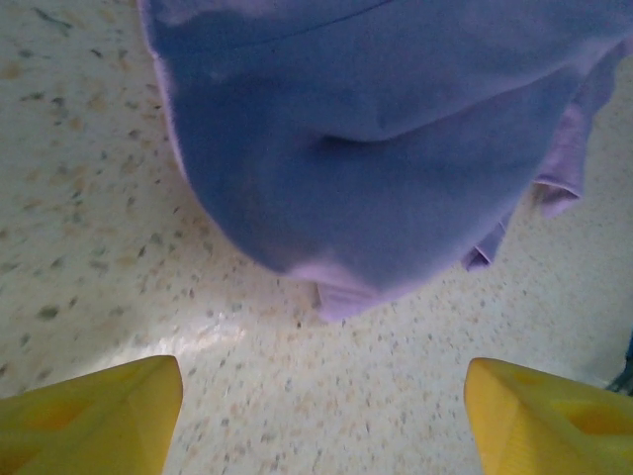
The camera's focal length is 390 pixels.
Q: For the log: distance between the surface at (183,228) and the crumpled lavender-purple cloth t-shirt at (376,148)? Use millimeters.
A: 66 mm
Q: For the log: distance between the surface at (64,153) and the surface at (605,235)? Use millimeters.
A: 380 mm
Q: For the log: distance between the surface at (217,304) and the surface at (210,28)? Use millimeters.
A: 77 mm
